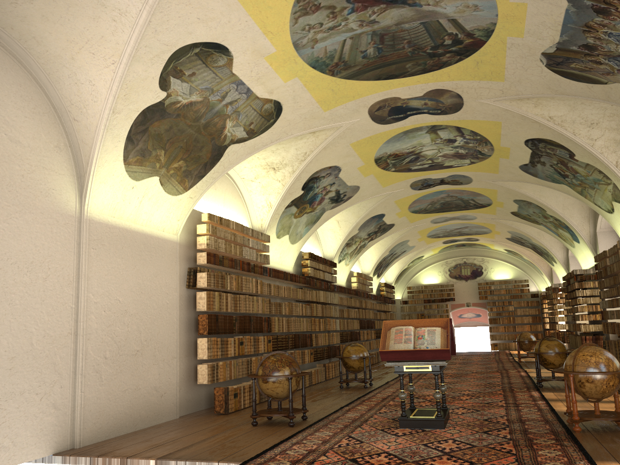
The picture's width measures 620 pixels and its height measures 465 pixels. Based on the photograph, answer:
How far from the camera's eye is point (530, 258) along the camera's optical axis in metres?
35.9

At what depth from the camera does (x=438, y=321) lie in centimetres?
1001

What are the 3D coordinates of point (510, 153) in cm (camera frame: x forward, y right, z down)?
(1684, 630, -282)

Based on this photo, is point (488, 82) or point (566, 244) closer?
point (488, 82)

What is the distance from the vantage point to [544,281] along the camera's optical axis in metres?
37.8

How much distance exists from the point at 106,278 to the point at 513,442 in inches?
301

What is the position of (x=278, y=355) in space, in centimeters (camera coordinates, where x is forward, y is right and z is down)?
(1102, -65, 230)

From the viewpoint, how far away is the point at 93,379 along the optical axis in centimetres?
966

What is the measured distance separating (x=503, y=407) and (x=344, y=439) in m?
4.68

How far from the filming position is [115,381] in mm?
10209

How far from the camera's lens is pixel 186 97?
10.4 meters

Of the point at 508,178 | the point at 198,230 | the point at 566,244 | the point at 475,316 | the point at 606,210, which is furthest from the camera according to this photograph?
the point at 475,316

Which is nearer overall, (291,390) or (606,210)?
(291,390)

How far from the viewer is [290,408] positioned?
412 inches

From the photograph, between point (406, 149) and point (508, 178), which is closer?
point (406, 149)

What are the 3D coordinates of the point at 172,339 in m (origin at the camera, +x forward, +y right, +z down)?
(12.18, -3.11, 2.19)

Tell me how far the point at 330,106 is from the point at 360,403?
7.33 meters

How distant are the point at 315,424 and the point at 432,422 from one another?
7.55 ft

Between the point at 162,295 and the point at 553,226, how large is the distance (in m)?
18.2

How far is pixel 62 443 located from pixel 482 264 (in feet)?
114

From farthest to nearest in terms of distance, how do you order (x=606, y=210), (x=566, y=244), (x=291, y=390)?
(x=566, y=244) → (x=606, y=210) → (x=291, y=390)

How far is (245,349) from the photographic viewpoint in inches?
569

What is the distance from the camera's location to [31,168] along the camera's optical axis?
8834 mm
